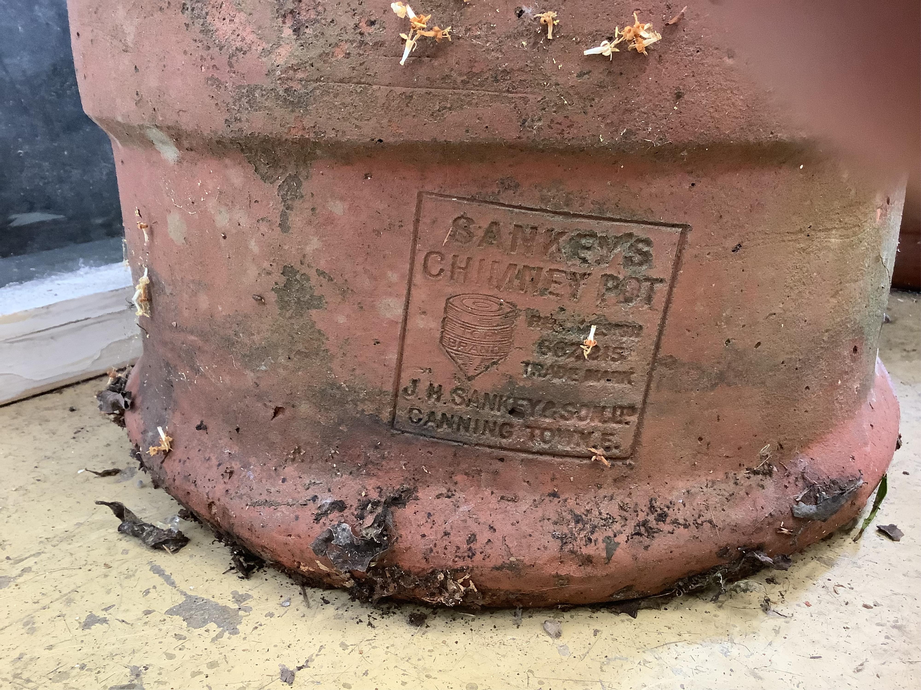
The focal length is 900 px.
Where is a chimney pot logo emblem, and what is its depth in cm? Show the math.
Pixel: (477, 331)
Opposite edges: (467, 378), (486, 294)
Size in pixels = √((486 − 467)² + (378 − 294)²) = 86 px
True size ≈ 3.1 cm
Depth = focal length × true size / size in pixels = 900 × 3.1 / 86 = 32.4 cm
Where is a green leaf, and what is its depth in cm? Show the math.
Pixel: (876, 506)
Opposite edges: (856, 540), (885, 475)
Size in pixels = √((885 − 856)² + (540 − 475)²) = 71 px
True size ≈ 3.2 cm
Depth = focal length × true size / size in pixels = 900 × 3.2 / 71 = 40.6 cm
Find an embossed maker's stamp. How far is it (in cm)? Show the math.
Pixel: (531, 326)
Opposite edges: (401, 356), (669, 295)
Size in pixels = √((669 − 401)² + (356 − 295)²) = 275 px
True size ≈ 9.9 cm
Depth = focal length × true size / size in pixels = 900 × 9.9 / 275 = 32.4 cm
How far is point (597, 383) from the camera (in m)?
0.332
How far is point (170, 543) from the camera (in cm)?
37.1
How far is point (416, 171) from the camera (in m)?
0.310
